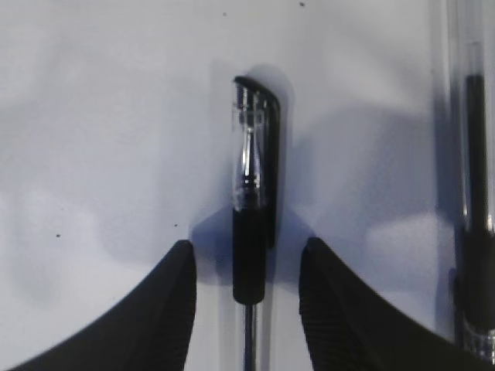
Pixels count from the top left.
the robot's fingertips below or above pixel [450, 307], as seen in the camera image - above
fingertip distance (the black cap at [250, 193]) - 25 mm
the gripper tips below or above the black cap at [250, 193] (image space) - below
